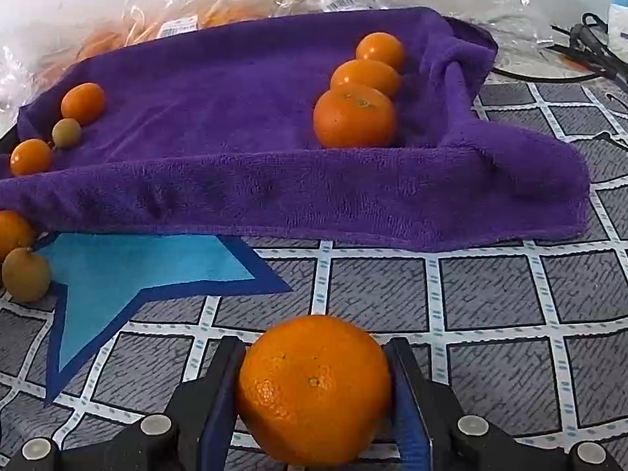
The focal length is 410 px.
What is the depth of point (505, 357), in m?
0.121
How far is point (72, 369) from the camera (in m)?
0.141
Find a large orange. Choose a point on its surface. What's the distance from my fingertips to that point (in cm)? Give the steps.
Where the fingertips would meet: pixel (317, 356), depth ≈ 12.9 cm
Large orange: pixel (314, 380), depth ≈ 9.0 cm
Forward = object depth − fingertip depth = 9.0 − 12.9 = -3.9 cm
Right of the fingertips ≈ -0.1 cm
Down from the fingertips ≈ -0.5 cm
Distance = √(forward² + right² + down²) = √((-3.9)² + (-0.1)² + (-0.5)²) = 3.9 cm
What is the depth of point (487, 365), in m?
0.120
